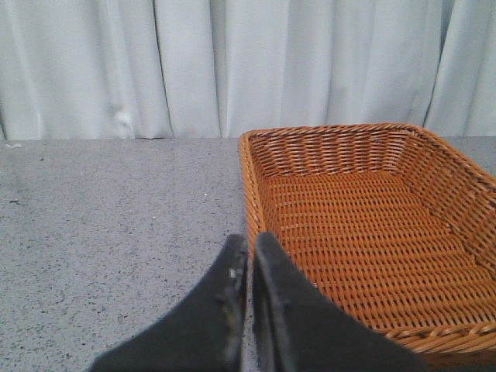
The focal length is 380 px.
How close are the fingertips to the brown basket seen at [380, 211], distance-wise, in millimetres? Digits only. 339
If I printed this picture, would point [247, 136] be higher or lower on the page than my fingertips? higher
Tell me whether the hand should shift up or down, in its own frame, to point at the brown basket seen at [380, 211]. down
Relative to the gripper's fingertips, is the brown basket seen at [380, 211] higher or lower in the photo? higher
